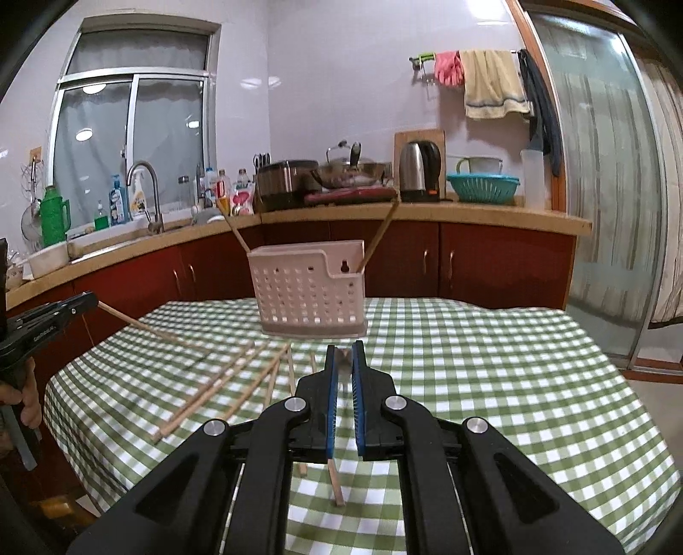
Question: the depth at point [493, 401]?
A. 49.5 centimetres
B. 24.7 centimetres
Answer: B.

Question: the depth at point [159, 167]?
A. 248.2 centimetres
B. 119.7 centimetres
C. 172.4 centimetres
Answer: B.

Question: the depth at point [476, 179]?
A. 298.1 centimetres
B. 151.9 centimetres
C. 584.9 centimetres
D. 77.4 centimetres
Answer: D.

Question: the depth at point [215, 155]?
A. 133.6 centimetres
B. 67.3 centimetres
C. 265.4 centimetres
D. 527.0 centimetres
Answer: A.

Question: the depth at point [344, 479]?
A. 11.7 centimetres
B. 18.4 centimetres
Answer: B.

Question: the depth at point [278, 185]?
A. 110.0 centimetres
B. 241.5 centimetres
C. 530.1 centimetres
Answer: A.

